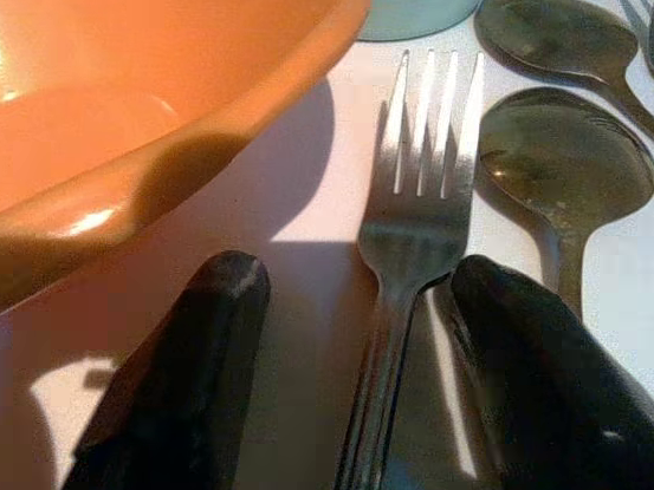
The distance from the camera to the spoon at (564,165) comes out to 12.2 cm.
The fork at (416,223) has a depth from the camera of 11.4 cm.
The photo places the point at (470,487) at a depth of 8.3 cm.
Between the point at (328,269) and the point at (458,437), the lens is nearest to the point at (458,437).
Relative to the camera, the point at (506,112) sits at a depth of 13.6 cm.
